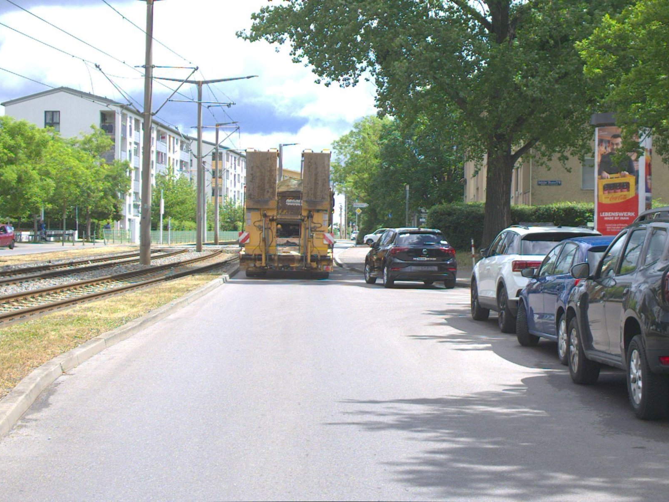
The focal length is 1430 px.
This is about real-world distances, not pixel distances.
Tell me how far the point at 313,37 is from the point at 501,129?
6.62m

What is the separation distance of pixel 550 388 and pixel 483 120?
32.1m

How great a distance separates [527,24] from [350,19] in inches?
266

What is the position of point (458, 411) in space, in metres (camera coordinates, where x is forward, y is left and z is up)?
(12.15, -1.05, -1.35)

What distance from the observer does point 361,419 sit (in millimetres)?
11638

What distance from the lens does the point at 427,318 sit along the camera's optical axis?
24.0 m

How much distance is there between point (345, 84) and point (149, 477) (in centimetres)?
3522

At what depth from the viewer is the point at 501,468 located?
9.34 m

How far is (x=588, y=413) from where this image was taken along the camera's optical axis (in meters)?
12.1

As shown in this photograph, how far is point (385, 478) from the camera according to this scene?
29.3 feet

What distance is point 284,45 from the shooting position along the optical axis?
44.0 metres

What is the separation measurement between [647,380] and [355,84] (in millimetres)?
33087

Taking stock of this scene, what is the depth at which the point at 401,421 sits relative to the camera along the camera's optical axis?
11.5 metres

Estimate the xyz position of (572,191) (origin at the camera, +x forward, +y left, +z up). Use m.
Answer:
(57.48, -9.53, 2.38)

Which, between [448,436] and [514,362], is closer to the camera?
[448,436]

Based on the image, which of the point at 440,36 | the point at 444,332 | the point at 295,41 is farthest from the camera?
the point at 295,41

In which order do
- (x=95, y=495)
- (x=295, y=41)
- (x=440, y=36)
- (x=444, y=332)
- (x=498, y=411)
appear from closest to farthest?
(x=95, y=495) < (x=498, y=411) < (x=444, y=332) < (x=440, y=36) < (x=295, y=41)

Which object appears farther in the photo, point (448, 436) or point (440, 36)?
point (440, 36)

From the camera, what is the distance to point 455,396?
13.3m

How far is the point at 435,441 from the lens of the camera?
411 inches

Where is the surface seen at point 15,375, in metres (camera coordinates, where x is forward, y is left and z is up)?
(13.62, 3.03, -1.18)

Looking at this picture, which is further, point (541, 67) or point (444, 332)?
point (541, 67)

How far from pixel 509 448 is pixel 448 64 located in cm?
3232
